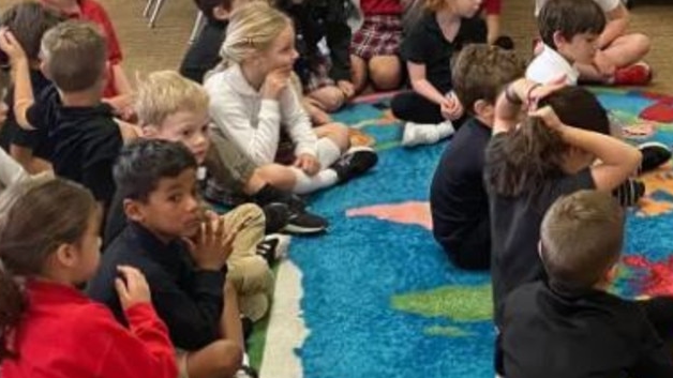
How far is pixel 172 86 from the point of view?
127 inches

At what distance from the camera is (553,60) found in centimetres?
350

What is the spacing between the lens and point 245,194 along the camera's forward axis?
376 centimetres

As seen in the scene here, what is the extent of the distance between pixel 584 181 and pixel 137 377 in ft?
3.71

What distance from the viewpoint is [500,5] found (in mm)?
5506

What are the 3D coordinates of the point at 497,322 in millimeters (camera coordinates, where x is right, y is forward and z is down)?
(371, 2773, 308)

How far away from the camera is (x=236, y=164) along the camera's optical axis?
374 centimetres

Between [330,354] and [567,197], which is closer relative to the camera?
[567,197]

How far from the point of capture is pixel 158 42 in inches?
221

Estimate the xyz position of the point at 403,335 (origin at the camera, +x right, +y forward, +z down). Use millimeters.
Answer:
(171, 3076, 372)

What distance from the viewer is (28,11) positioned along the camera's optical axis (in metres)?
3.80

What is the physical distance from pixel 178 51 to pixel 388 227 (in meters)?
2.16

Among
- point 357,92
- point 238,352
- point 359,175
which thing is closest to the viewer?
point 238,352

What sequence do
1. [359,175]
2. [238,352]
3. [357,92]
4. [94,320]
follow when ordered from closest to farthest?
[94,320]
[238,352]
[359,175]
[357,92]

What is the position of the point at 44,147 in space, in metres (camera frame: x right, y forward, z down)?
(-0.83, 3.52, -0.12)

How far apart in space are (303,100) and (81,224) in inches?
87.0

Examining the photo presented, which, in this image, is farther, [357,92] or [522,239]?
[357,92]

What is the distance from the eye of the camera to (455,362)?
2.95 meters

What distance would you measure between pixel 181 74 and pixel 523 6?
90.4 inches

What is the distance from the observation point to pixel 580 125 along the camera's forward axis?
9.48ft

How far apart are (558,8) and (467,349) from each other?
1.32m

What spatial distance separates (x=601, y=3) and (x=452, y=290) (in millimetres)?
1758

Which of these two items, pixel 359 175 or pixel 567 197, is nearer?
pixel 567 197
